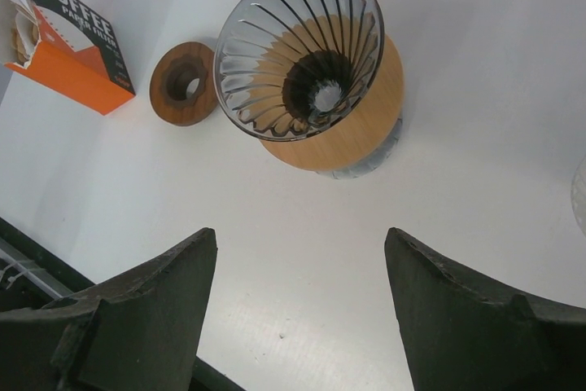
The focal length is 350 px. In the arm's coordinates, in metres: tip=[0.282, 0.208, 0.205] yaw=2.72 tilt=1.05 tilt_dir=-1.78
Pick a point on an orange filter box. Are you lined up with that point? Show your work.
Orange filter box: at (54, 41)
Where the gripper would land if lowered vertically: (375, 236)
Error right in the image ≈ -0.308 m
Error up in the image ≈ 0.203 m
Image right, in the arm's axes = (cos(yaw), sin(yaw)) = (cos(2.72), sin(2.72)) = (-0.912, 0.409)
Image up, in the arm's axes = (-sin(yaw), cos(yaw)) = (-0.409, -0.912)
Move = error right · image right + error up · image up = -0.308 · (-0.912, 0.409) + 0.203 · (-0.409, -0.912) = (0.198, -0.311) m
Goal = tip + move = (0.282, 0.208) + (0.198, -0.311) = (0.480, -0.103) m
Distance to move = √(0.198² + (-0.311)²) = 0.369 m
Lined up (within 0.02 m)? 0.369 ≥ 0.02, so no
